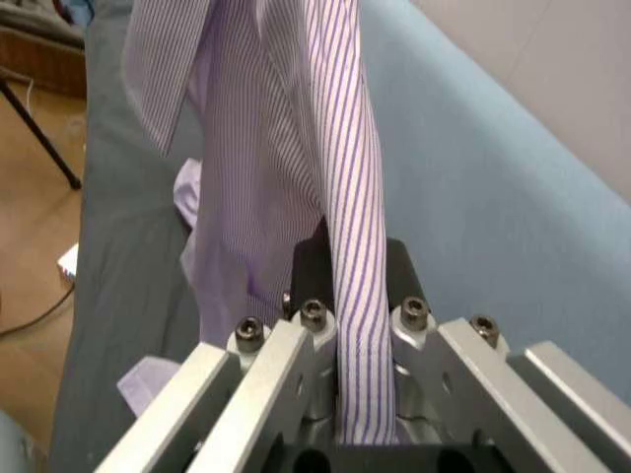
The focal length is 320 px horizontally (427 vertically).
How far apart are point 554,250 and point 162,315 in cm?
61.2

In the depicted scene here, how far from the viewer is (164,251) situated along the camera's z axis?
584mm

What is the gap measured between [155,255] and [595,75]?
74.7 centimetres

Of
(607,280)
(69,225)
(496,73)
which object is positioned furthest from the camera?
(69,225)

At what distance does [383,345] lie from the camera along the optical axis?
92mm

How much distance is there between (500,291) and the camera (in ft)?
1.744

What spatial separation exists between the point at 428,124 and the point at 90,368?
68.7 cm

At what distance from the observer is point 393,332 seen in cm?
9.2

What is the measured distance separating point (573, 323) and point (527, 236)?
0.361 ft

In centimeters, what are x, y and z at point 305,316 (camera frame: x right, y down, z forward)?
(-0.2, 1.7, 9.3)

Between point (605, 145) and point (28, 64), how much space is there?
1.682 m

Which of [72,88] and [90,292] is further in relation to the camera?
[72,88]

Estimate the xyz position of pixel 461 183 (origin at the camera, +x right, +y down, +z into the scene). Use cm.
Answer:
(28.1, -7.7, 59.9)

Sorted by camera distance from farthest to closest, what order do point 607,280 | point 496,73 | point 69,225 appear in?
1. point 69,225
2. point 496,73
3. point 607,280

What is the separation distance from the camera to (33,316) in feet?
2.737

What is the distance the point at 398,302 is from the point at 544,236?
49.7cm

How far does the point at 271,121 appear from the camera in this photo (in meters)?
0.150

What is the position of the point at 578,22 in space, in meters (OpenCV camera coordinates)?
(0.411, -0.251, 0.489)

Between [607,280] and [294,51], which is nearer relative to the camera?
[294,51]

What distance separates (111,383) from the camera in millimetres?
459

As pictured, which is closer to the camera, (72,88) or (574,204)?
(574,204)

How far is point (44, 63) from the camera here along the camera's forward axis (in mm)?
1173

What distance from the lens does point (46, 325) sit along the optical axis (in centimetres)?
83.3
